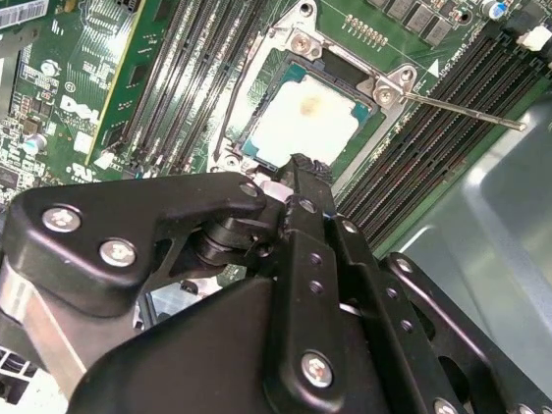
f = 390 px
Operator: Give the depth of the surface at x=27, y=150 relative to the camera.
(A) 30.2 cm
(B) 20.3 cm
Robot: (B)
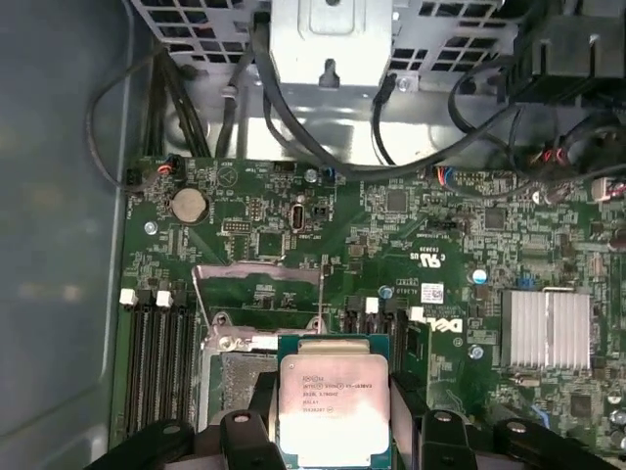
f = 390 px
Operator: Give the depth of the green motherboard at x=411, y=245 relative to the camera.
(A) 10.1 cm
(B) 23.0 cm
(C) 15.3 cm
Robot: (B)
